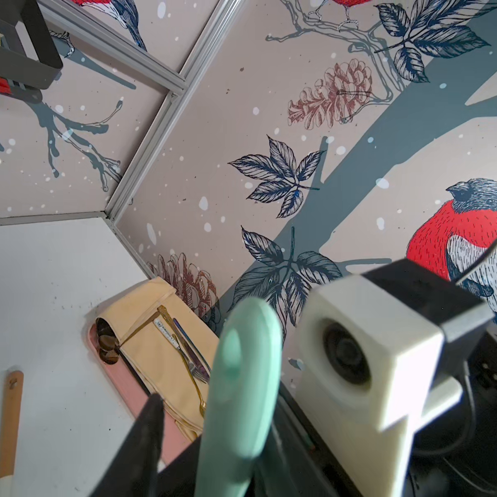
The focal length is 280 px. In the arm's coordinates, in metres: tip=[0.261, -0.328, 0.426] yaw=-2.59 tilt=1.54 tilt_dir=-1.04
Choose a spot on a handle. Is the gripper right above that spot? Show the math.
Handle: pixel (12, 399)
Spot straight below the gripper: below the picture
Gap right in the picture: about -0.061 m
Gap up in the picture: about 0.185 m
Picture right, in the arm's axes = (cos(yaw), sin(yaw)) = (cos(-2.59), sin(-2.59)) = (-0.852, -0.524)
Picture up, in the arm's axes = (-sin(yaw), cos(yaw)) = (0.524, -0.852)
Move = gap right * picture right + gap up * picture up = -0.061 * (-0.852, -0.524) + 0.185 * (0.524, -0.852) = (0.149, -0.126) m
Target = tip + move = (0.261, -0.328) + (0.149, -0.126) = (0.410, -0.454) m
Distance to move = sqrt(0.149^2 + (-0.126)^2) = 0.195 m
Lined up (within 0.02 m)? 0.195 >= 0.02, so no
